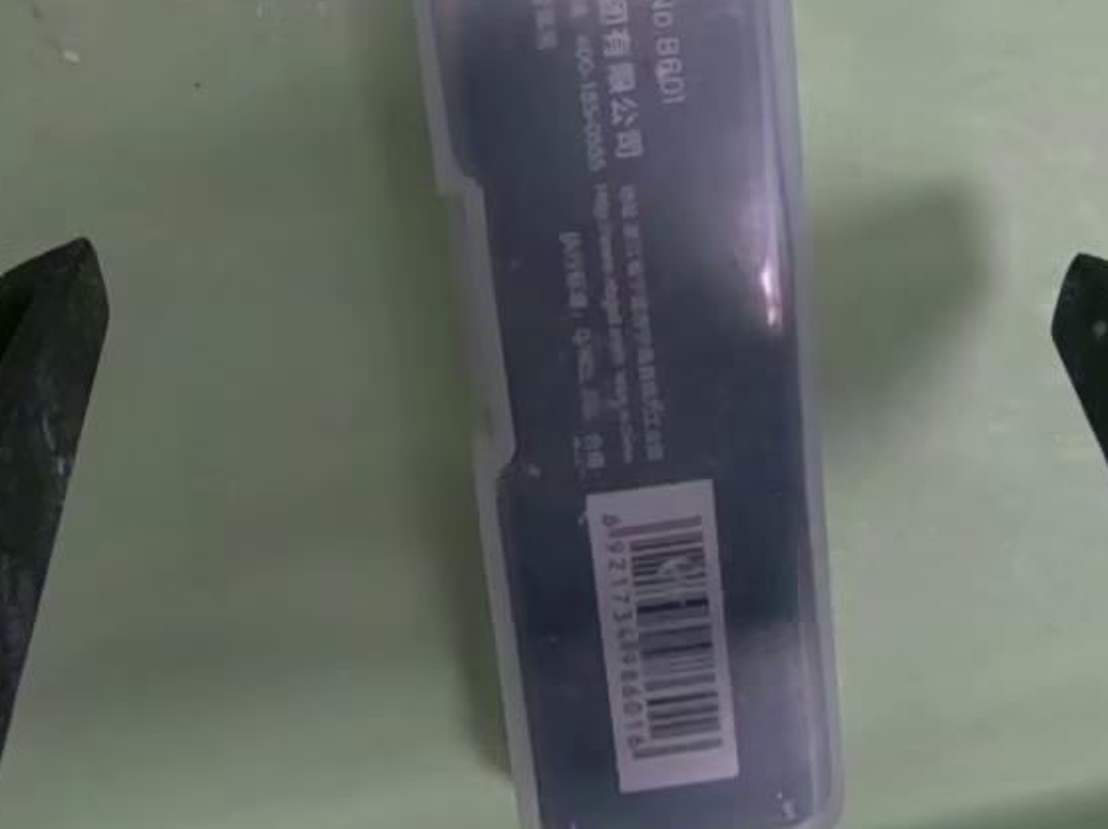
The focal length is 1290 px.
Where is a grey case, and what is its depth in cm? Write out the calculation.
Location: (617, 261)
Edge pixels: (464, 253), (801, 224)
Size in pixels = sqrt((801 - 464)**2 + (253 - 224)**2) = 338 px
True size ~ 3.4 cm
Distance from the camera = focal length * true size / size in pixels = 1290 * 3.4 / 338 = 13.0 cm
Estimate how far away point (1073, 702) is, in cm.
15.3
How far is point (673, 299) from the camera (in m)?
0.128
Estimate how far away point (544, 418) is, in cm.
12.9
